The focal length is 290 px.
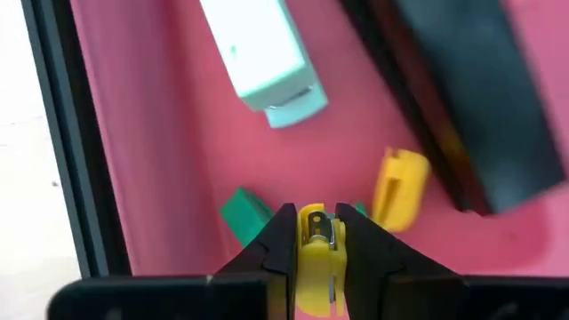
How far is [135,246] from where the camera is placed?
11.4cm

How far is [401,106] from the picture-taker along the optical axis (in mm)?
141

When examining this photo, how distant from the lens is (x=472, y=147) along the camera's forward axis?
10.1 cm

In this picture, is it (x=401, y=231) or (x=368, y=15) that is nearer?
(x=368, y=15)

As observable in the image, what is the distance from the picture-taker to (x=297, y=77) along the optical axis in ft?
0.34

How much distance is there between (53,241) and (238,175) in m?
0.13

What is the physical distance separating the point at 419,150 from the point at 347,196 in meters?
0.04

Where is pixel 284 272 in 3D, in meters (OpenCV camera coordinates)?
(-0.001, 0.022, 0.059)

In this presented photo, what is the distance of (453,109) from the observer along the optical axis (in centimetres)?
10.0

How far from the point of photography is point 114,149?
0.11 meters

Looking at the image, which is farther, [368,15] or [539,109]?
[368,15]

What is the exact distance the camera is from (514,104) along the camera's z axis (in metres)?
0.10

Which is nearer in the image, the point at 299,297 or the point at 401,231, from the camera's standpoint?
the point at 299,297

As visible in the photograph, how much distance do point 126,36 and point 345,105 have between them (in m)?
0.11

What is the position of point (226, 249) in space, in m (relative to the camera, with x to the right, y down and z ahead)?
(-0.034, 0.049, 0.163)

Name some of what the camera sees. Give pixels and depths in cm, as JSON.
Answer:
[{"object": "small yellow staple remover", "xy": [317, 258], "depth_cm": 8.0}, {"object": "long black stapler", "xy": [470, 98], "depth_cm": 9.7}]

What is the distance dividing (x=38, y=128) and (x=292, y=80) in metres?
0.18

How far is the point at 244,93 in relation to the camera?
0.10 metres
